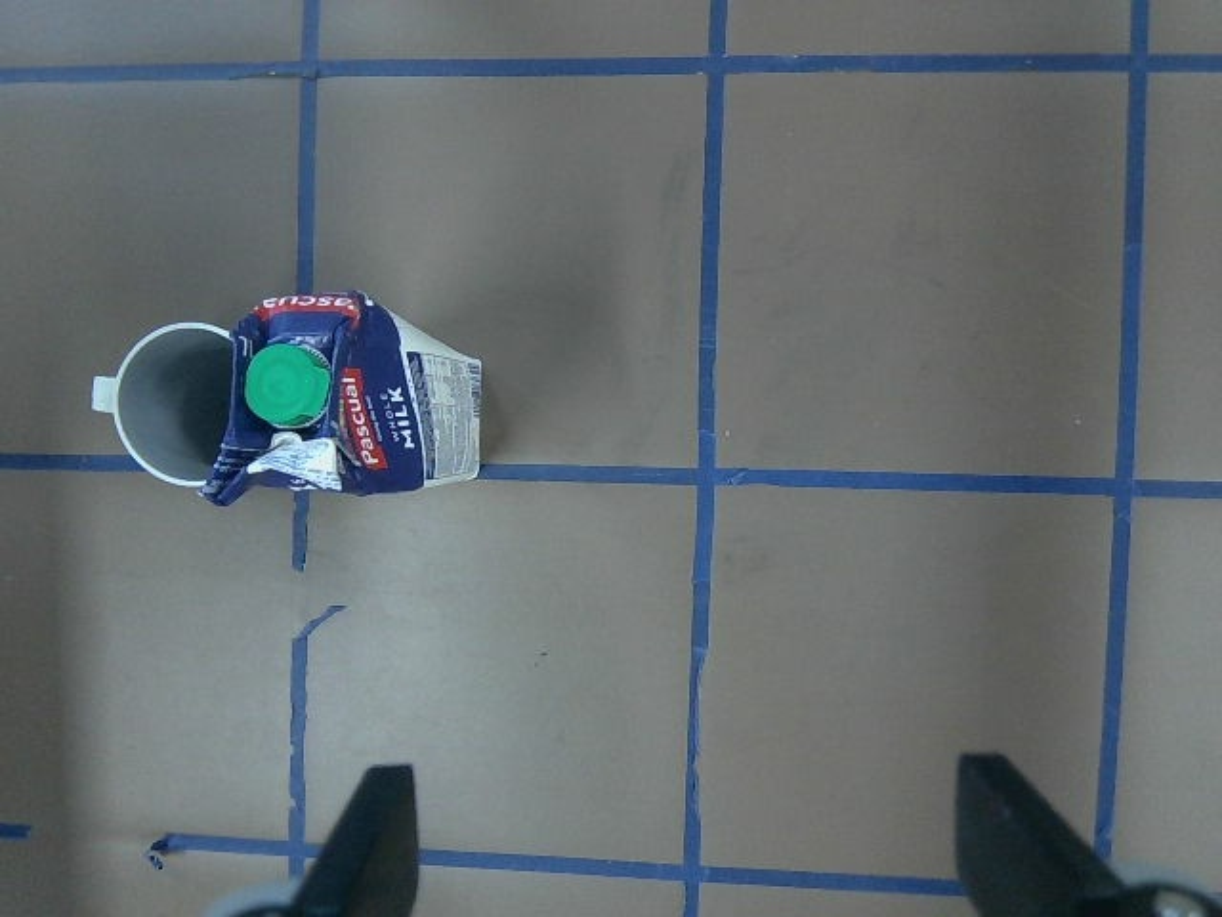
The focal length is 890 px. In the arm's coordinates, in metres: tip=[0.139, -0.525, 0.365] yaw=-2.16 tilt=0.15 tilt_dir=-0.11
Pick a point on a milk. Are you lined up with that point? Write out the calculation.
Milk: at (342, 419)
Going straight down, the gripper lands at: (683, 570)
Offset right in the picture ≈ -0.135 m
Offset up in the picture ≈ 0.081 m
Picture right, in the arm's axes = (cos(yaw), sin(yaw)) = (cos(-2.16), sin(-2.16)) = (-0.556, -0.831)
Picture up, in the arm's axes = (-sin(yaw), cos(yaw)) = (0.831, -0.556)
Move = offset right · picture right + offset up · picture up = -0.135 · (-0.556, -0.831) + 0.081 · (0.831, -0.556) = (0.142, 0.067) m
Goal = tip + move = (0.139, -0.525) + (0.142, 0.067) = (0.281, -0.458) m
Length of the move = √(0.142² + 0.067²) = 0.157 m
Lined up (within 0.02 m)? 0.157 ≥ 0.02, so no
